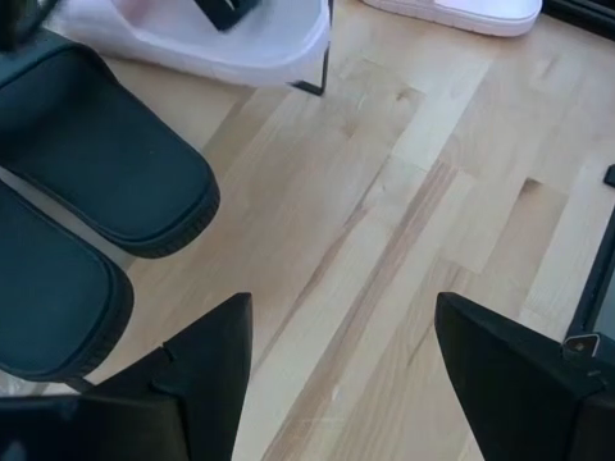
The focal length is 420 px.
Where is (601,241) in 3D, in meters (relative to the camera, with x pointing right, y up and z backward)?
(0.302, -0.011, -0.423)

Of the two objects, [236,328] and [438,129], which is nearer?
[236,328]

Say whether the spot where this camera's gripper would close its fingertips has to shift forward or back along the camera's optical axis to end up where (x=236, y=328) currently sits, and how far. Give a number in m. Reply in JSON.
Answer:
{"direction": "back", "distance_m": 0.025}

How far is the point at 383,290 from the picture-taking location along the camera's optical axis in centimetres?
40.0

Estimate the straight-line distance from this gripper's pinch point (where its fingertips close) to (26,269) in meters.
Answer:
0.194

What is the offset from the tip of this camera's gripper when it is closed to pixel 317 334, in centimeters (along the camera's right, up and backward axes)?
(-0.1, -7.7, -27.4)

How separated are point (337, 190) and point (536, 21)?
372 millimetres

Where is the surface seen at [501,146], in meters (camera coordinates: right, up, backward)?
(0.219, 0.095, -0.467)

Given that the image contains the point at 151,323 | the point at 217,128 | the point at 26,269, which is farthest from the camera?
the point at 151,323

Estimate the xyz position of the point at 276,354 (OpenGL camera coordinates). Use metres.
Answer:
(-0.029, -0.113, -0.376)

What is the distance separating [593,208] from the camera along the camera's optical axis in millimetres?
438

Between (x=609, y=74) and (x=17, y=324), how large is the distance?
65.0 cm

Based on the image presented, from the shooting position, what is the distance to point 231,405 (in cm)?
8.4

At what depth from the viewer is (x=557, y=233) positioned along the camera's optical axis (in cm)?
42.5

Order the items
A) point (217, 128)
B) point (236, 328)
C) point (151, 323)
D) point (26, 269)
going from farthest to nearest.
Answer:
point (151, 323) > point (217, 128) > point (26, 269) > point (236, 328)

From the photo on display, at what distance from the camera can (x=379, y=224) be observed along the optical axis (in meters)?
0.428

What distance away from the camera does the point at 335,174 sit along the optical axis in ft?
1.481

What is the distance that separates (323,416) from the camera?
35.6 centimetres

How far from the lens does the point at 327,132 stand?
0.473m

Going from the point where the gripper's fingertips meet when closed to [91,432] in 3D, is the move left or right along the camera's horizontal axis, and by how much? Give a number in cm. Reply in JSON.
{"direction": "left", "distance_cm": 3.0}

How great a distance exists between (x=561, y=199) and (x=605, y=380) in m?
0.447

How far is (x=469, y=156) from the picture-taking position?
462 millimetres

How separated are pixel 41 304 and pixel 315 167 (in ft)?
0.998

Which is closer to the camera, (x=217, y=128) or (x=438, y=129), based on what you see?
(x=217, y=128)

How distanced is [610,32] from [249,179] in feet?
1.645

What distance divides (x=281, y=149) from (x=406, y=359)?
0.255m

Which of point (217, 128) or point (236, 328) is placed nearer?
point (236, 328)
